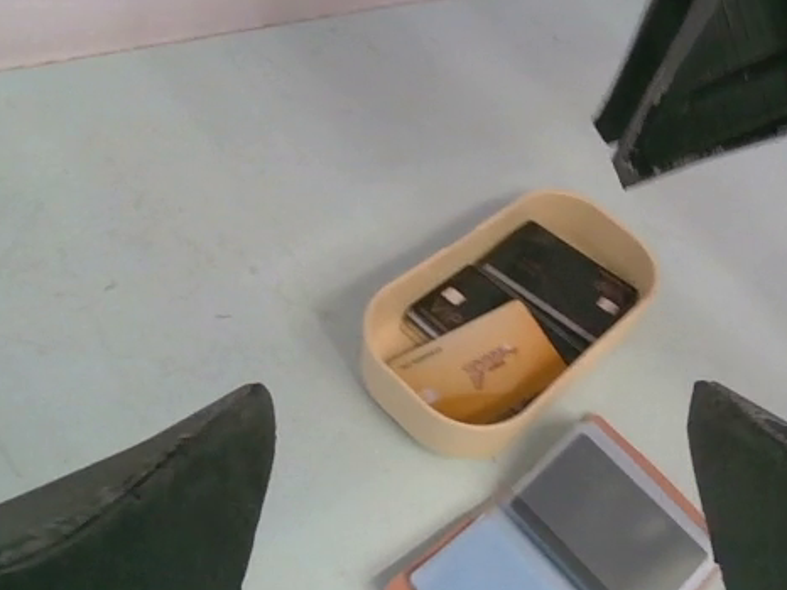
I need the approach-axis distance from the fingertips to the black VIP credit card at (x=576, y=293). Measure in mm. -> Around 212 millimeters forward.
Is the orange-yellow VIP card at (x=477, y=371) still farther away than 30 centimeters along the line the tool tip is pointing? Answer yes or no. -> no
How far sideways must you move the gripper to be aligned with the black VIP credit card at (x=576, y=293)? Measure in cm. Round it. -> It's 6 centimeters to the right.
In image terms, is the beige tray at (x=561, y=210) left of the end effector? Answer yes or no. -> no
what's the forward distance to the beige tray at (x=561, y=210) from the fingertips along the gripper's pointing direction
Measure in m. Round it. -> Approximately 0.27 meters.
